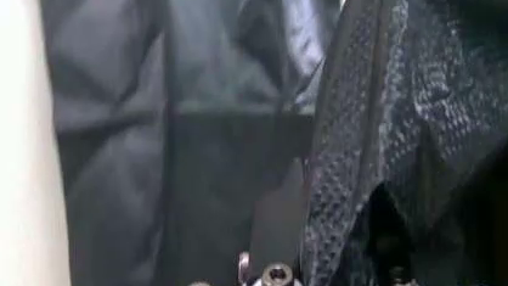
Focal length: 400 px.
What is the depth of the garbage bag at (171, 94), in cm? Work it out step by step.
True size ≈ 21.4 cm
Edge pixels: (54, 108), (309, 78)
Apparent size = sqrt((309 - 54)^2 + (108 - 78)^2) = 257 px
Distance from the camera = focal length * true size / apparent size = 400 * 21.4 / 257 = 33.3 cm
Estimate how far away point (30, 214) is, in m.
0.290
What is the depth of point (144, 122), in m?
0.295
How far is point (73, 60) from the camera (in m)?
0.295
